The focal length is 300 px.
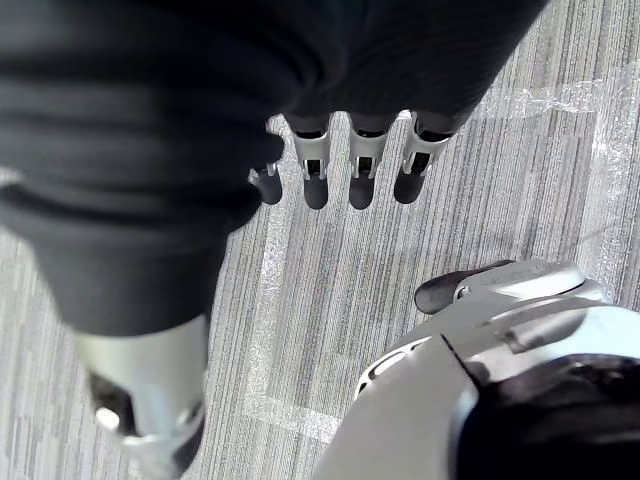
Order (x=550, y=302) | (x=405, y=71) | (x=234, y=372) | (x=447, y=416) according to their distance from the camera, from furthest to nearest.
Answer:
(x=234, y=372)
(x=550, y=302)
(x=447, y=416)
(x=405, y=71)

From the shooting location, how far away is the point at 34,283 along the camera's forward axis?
0.906m

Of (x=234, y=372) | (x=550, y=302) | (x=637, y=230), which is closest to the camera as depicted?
(x=550, y=302)

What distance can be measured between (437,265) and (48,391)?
1110mm

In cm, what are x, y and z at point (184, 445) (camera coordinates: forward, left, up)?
(9.1, 3.9, -5.9)

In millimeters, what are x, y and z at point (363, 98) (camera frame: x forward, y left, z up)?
(82, -14, 42)

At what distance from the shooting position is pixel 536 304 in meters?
0.168

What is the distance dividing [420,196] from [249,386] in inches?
20.67

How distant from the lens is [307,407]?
61.1cm

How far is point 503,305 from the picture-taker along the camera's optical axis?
0.636 ft

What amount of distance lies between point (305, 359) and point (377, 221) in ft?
1.019

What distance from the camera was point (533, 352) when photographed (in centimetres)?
13.7

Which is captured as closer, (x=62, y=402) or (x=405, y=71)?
(x=405, y=71)

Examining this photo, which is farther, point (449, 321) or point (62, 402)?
point (62, 402)

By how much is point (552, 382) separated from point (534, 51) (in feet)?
1.942

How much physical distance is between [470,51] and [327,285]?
541 millimetres

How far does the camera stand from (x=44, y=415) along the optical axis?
86.9cm

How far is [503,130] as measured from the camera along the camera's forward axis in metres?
0.503

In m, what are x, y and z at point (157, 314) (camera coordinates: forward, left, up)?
(0.065, 0.033, -0.013)

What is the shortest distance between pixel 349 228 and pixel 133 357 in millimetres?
532

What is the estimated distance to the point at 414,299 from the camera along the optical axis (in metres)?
0.541

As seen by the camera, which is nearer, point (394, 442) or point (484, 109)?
point (394, 442)

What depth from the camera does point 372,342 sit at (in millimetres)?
567
